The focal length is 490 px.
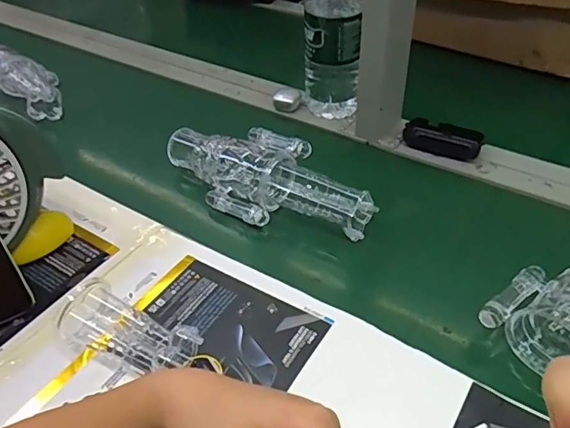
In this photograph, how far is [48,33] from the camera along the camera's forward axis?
3.756ft

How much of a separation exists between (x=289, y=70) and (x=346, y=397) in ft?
4.146

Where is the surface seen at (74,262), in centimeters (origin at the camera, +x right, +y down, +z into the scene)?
(-25.3, 5.9, 59.2)

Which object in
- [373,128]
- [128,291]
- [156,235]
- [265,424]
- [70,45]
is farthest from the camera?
[70,45]

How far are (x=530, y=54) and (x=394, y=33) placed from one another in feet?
1.152

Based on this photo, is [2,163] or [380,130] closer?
[2,163]

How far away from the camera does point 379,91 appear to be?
0.675 meters

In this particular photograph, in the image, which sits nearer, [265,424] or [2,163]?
[265,424]

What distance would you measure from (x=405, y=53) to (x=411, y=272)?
0.989 feet

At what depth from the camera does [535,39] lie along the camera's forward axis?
32.32 inches

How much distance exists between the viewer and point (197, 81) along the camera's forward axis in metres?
0.979

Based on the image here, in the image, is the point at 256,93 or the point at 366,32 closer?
the point at 366,32

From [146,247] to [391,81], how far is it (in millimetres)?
388

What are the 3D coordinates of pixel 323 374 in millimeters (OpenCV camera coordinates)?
(37, 154, 469)

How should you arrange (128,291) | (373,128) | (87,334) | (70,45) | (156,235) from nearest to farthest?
(87,334) < (128,291) < (156,235) < (373,128) < (70,45)

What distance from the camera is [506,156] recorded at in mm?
680

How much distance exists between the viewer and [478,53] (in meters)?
0.866

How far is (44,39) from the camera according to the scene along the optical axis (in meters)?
1.164

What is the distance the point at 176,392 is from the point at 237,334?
0.761 ft

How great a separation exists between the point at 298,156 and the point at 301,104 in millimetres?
195

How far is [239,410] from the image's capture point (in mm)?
238

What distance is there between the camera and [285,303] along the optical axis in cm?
51.6

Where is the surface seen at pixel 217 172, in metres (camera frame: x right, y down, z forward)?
(-0.091, -0.056, 0.670)
